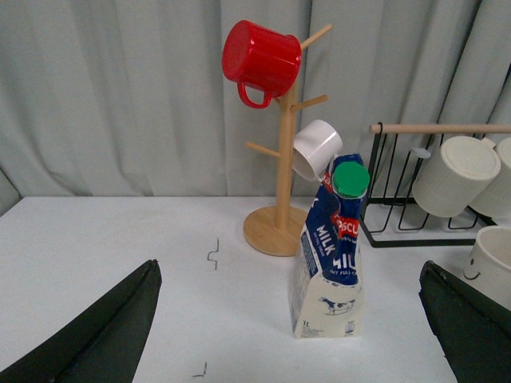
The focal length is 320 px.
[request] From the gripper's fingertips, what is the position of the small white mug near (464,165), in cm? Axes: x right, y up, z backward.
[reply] (26.0, 6.1, -30.6)
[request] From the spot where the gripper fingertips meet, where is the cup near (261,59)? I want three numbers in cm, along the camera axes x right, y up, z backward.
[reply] (-0.3, 16.9, -24.1)
